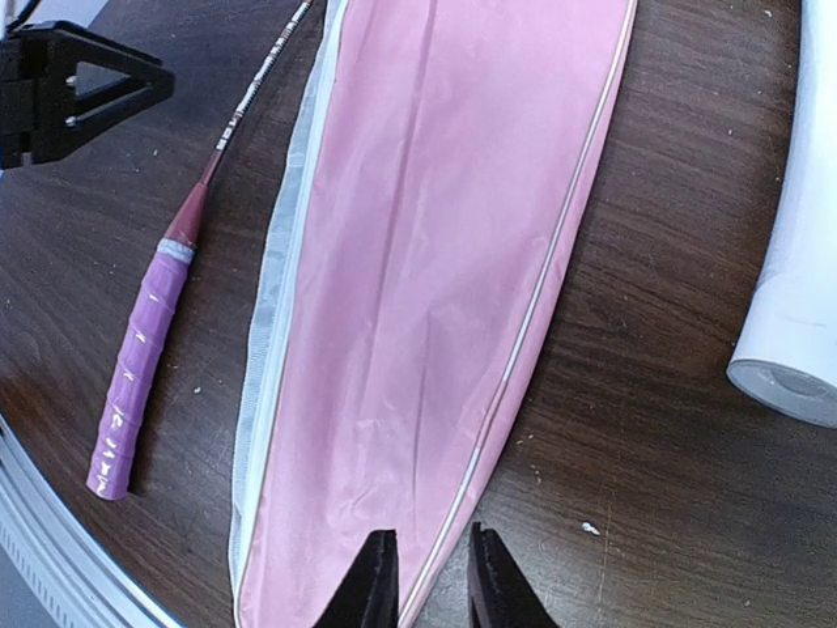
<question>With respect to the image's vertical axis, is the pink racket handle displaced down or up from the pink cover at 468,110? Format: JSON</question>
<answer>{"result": "down"}</answer>
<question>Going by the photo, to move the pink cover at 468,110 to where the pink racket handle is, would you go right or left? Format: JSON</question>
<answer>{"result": "left"}</answer>
